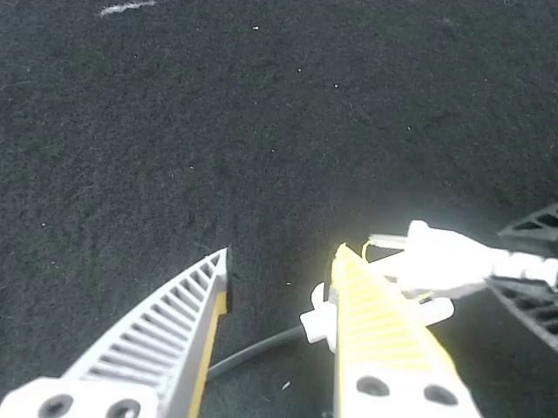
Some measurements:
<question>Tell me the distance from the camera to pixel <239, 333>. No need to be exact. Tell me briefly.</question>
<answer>Somewhere near 7 inches.</answer>
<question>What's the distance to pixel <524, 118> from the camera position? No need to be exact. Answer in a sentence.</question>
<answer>It's about 9 inches away.</answer>
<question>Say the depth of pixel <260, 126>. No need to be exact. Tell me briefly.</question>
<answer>Estimated at 8 inches.</answer>
